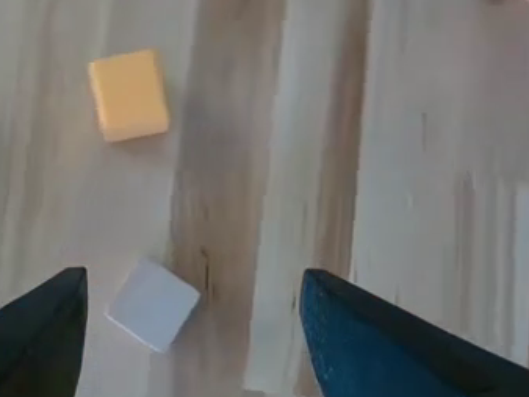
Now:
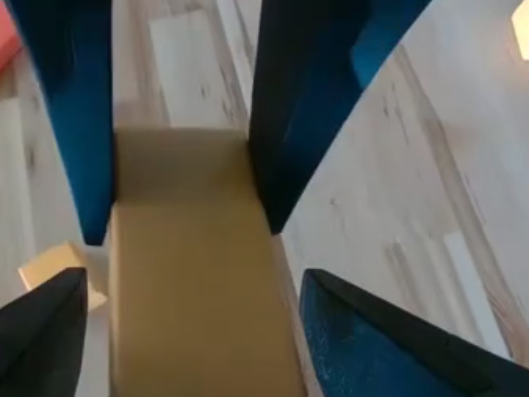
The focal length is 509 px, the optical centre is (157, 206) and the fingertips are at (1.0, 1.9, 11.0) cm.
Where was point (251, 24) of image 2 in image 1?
out of view
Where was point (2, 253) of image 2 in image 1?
[65, 45]
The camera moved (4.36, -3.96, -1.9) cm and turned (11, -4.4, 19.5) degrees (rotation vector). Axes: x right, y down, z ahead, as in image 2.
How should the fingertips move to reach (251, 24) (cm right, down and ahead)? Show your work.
Same point in image 1: out of view, so can't triangulate
Estimated depth ≈ 30.0 cm
Right of the camera = (x − centre x) × depth ÷ focal length = (251 − 157) × 30.0 ÷ 509 = 5.5 cm
Down from the camera = (y − centre y) × depth ÷ focal length = (24 − 206) × 30.0 ÷ 509 = -10.7 cm
From the fingertips = (right, down, depth) − fingertips = (5.5, -10.7, 30.0) − (1.0, 1.9, 11.0) = (4.5, -12.6, 19.0) cm
Between the fingers? no
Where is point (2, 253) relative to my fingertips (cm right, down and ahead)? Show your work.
Same point in image 1: (65, 45)
Lens distortion: small
Without the rotation = (65, 45) rotated by (-11, 4.4, -19.5) degrees = (77, 178)
Parallax in x = 77 − 2 = 75 px
Pixels from centre = 77 − 157 = -80 px
Depth = (focal length × move right − pixels from centre × move ahead) ÷ parallax = (509 × 4.36 − (-80) × (-1.9)) ÷ 75 = (2219.24 − 152) ÷ 75 = 2067.24 ÷ 75 = 27.6 cm
Right of the camera = (x − centre x) × depth ÷ focal length = (2 − 157) × 27.6 ÷ 509 = -8.4 cm
Down from the camera = (y − centre y) × depth ÷ focal length = (253 − 206) × 27.6 ÷ 509 = 2.5 cm
From the fingertips = (right, down, depth) − fingertips = (-8.4, 2.5, 27.6) − (1.0, 1.9, 11.0) = (-9.4, 0.6, 16.6) cm
Between the fingers? no
